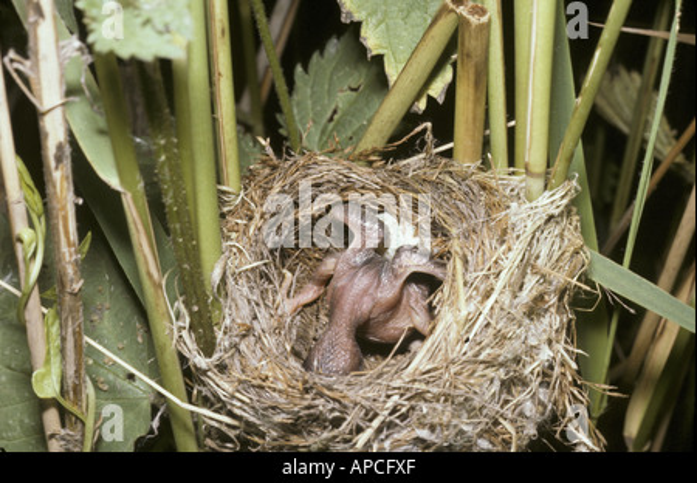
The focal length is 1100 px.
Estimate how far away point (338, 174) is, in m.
0.30
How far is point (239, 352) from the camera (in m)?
0.27
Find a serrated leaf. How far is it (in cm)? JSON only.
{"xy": [336, 93], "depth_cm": 31.8}
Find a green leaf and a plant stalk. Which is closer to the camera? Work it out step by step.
Green leaf: at (124, 342), depth ≈ 28.5 cm
Plant stalk: at (144, 246), depth ≈ 24.2 cm
Comparison: 24.2 < 28.5
Closer: plant stalk
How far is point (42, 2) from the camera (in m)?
0.23
